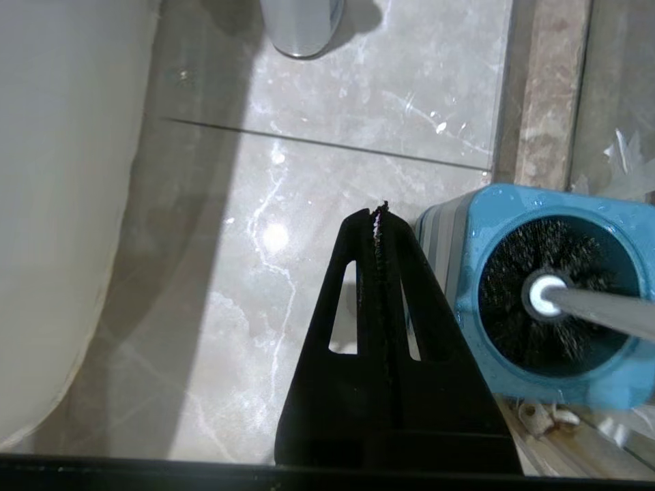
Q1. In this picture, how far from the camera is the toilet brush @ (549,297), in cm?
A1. Roughly 19.2 centimeters.

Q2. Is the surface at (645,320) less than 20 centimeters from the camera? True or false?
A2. True

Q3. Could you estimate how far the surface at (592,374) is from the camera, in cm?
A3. 19.5 centimeters, roughly.

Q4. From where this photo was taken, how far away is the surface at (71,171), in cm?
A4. Maybe 28.8 centimeters.

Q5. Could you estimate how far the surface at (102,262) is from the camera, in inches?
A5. I'd say 13.6 inches.

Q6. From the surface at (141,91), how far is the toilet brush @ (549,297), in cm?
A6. My estimate is 32.6 centimeters.

